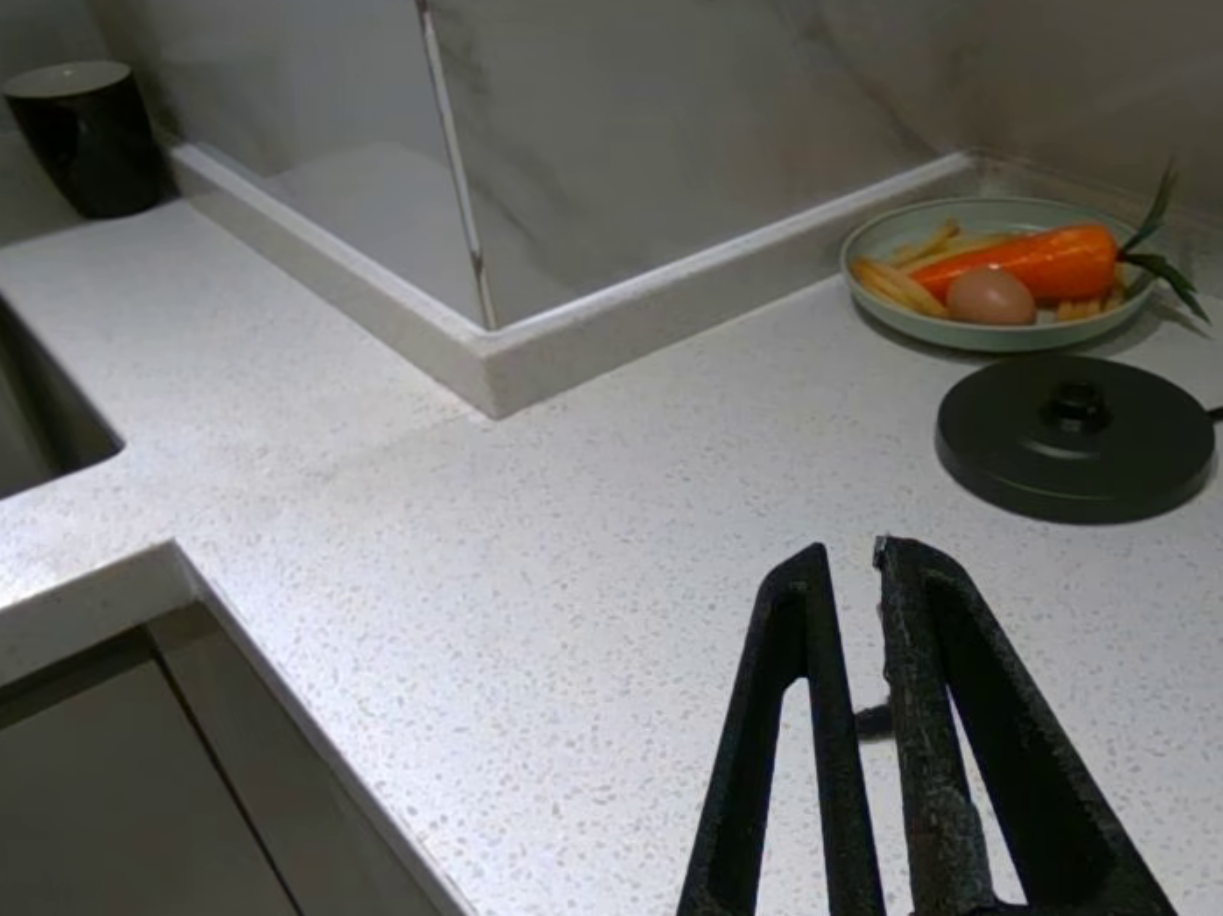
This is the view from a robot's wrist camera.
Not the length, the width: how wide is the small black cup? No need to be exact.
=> 8 centimeters
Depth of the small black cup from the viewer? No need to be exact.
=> 79 centimeters
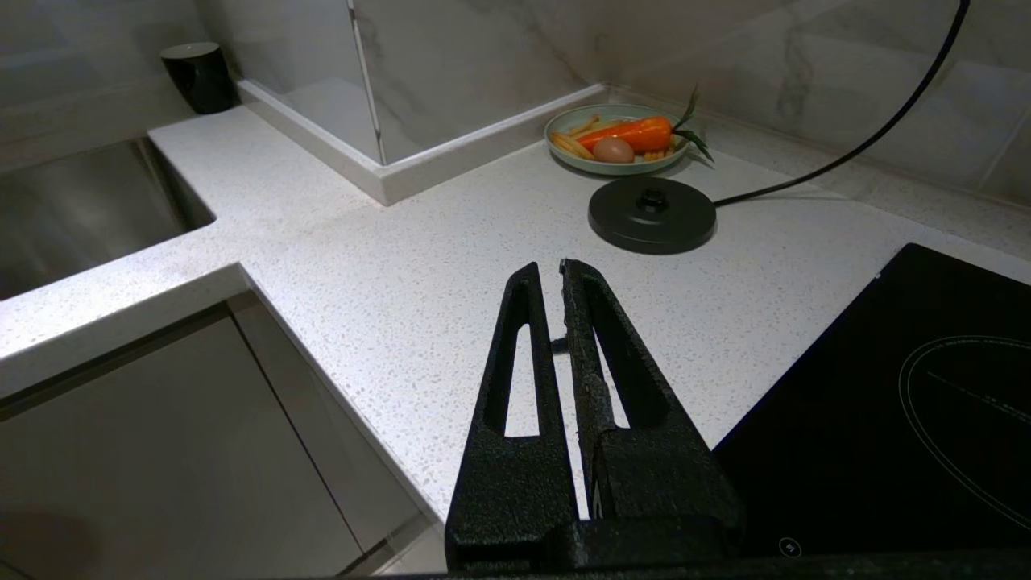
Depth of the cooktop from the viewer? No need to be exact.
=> 34 centimeters
